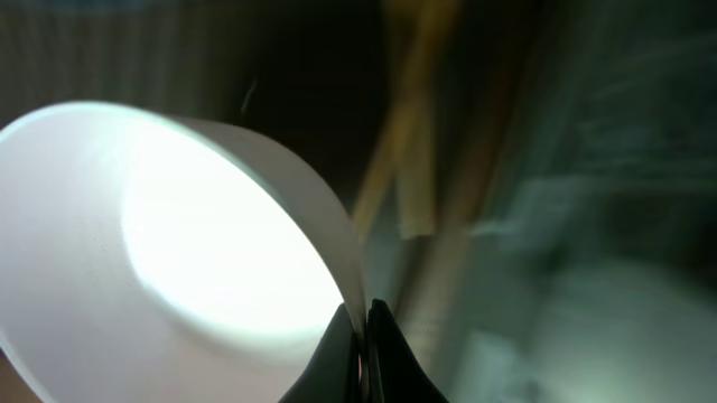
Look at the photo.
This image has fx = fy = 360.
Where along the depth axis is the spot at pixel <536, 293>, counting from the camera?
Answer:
0.207 meters.
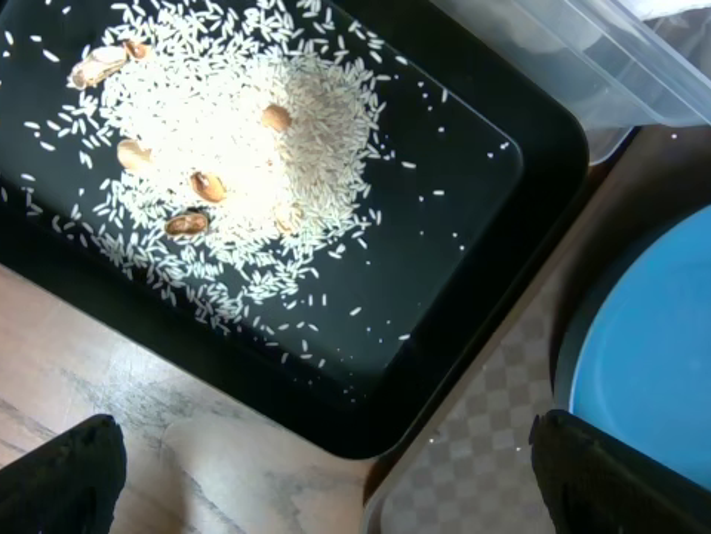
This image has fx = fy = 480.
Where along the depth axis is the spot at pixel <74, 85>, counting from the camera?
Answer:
0.216 meters.
